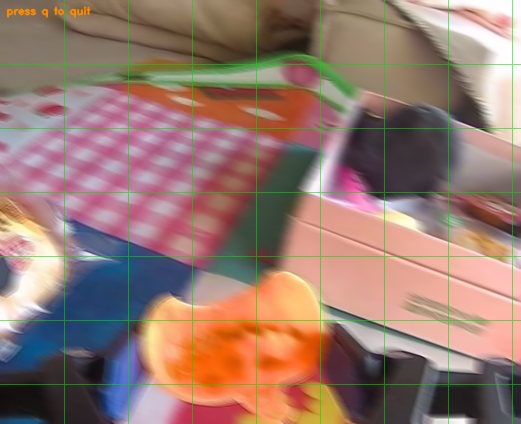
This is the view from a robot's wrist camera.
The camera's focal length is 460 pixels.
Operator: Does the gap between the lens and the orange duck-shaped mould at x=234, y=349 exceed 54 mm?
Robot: Yes
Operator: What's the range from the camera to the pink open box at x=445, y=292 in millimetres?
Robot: 234 mm
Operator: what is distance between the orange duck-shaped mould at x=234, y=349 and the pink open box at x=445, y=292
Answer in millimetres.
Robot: 152 mm
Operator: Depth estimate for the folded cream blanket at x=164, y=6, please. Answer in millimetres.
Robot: 745 mm
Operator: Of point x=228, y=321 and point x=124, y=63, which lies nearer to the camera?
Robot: Point x=228, y=321
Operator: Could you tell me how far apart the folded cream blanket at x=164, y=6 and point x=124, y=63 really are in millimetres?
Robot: 128 mm
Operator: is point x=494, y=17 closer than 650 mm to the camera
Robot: Yes
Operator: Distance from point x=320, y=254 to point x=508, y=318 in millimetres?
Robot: 114 mm
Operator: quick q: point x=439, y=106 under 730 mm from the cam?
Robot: Yes
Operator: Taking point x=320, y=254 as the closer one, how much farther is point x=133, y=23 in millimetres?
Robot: 538 mm
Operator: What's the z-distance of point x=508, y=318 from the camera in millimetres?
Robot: 227 mm
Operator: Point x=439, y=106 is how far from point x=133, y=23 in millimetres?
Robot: 570 mm
